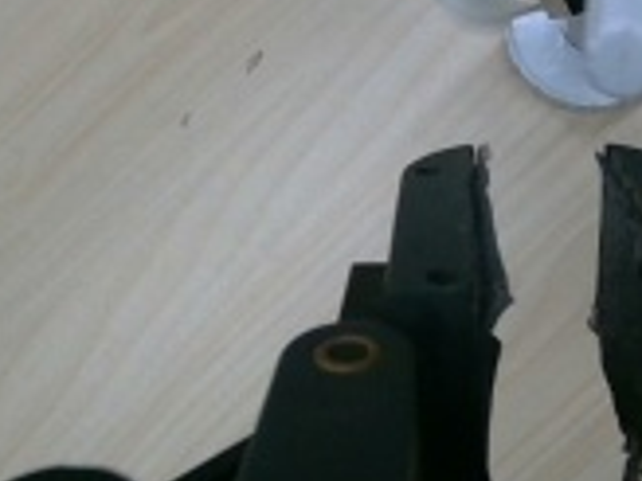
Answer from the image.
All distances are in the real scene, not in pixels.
The vector from the spot at pixel (209, 318) to the spot at pixel (510, 330) has a length of 108 mm.
The camera is separated from the spot at pixel (209, 318) by 320 mm.
The distance from the camera to the spot at pixel (538, 91) is 285 mm.
